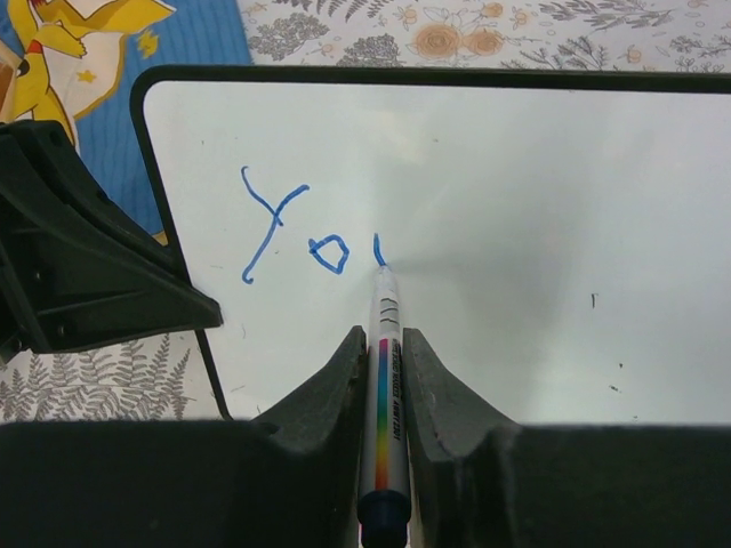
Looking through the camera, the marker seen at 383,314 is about 16.2 cm away.
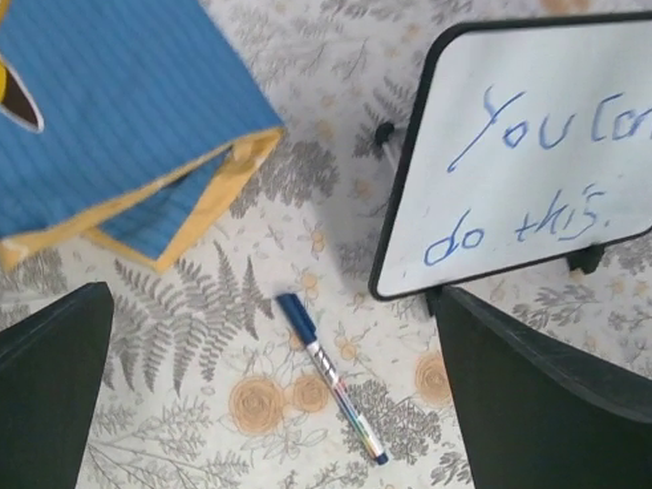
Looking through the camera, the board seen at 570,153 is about 40.6 cm away.
